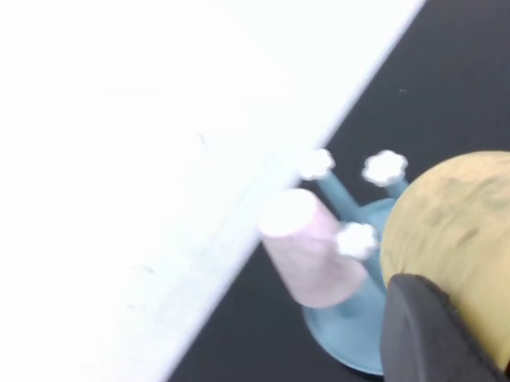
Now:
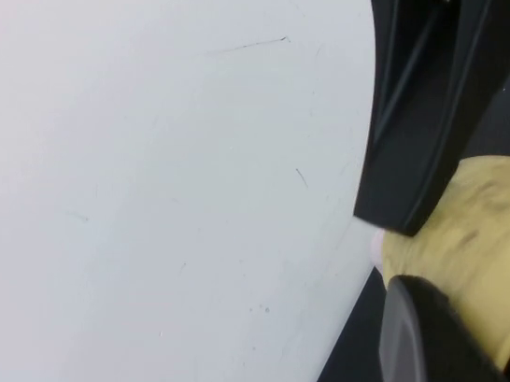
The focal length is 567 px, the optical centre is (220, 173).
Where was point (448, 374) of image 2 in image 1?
on the gripper
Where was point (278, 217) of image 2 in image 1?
[172, 173]
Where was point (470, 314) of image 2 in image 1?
on the gripper
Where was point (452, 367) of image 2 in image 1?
on the gripper
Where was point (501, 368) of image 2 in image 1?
on the gripper
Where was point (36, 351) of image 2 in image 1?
out of view
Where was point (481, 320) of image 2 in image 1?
on the gripper
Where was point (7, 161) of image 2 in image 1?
out of view
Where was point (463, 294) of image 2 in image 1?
on the gripper
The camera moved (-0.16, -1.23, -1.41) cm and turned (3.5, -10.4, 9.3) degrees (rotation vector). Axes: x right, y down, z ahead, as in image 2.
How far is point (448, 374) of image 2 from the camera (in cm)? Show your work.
Match in image 1: it moves with the camera, so can't triangulate
Estimated depth ≈ 7.8 cm
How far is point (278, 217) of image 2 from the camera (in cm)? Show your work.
Match in image 1: (172, 173)
Lens distortion: small
With the camera's turn undone = (172, 173) rotated by (-3.5, 10.4, -9.3) degrees = (278, 207)
Shift in y = 207 - 217 = -10 px
Pixels from centre = 207 - 173 = 34 px
Depth = (focal length * move down - pixels from centre * move ahead) / shift = (567 * (-1.23) - 34 * (-1.41)) / (-10) = (-697.41 - (-47.94)) / (-10) = -649.47 / (-10) = 64.9 cm
